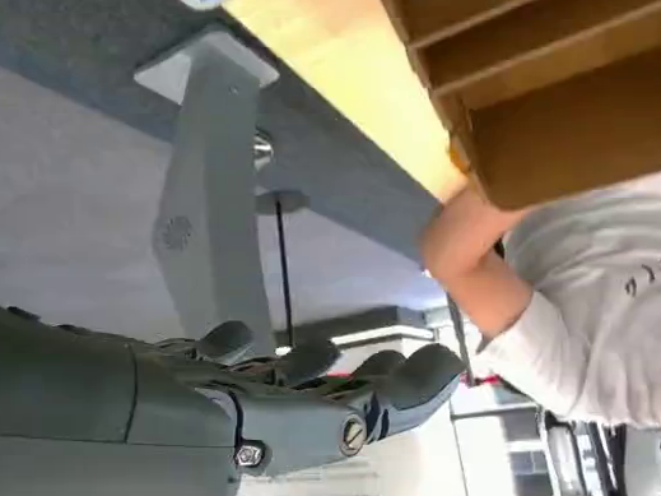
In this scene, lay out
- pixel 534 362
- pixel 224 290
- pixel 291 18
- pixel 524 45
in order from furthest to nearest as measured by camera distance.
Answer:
1. pixel 224 290
2. pixel 534 362
3. pixel 291 18
4. pixel 524 45

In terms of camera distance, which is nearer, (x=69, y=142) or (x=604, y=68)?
(x=604, y=68)

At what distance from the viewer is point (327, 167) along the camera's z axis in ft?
7.698

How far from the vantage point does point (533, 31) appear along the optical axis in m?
0.225

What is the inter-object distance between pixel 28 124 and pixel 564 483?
6.788 feet

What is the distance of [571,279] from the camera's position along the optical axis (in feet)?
2.779

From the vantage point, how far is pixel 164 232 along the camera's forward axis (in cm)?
137.6

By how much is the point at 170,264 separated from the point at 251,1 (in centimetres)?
111.0

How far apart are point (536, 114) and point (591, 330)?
0.632 metres

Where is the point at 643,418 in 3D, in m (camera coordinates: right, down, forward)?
(0.455, 0.248, 0.832)

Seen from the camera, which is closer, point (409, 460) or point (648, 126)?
point (648, 126)

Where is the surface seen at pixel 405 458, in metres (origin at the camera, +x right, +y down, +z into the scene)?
(0.740, 2.100, 5.608)

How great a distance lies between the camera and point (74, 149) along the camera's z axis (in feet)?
6.270

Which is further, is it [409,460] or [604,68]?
[409,460]

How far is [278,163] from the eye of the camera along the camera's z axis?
2.235 metres

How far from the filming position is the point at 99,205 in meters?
2.417

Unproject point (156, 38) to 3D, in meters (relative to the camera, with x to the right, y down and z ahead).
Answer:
(-0.465, -0.556, 1.422)

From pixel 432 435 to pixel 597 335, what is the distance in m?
5.518

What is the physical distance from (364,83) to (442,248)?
13.22 inches

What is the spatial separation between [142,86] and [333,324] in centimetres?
478.6

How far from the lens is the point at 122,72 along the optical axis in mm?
1532

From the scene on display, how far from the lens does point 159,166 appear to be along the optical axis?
84.20 inches

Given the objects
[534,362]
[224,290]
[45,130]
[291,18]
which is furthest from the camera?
[45,130]
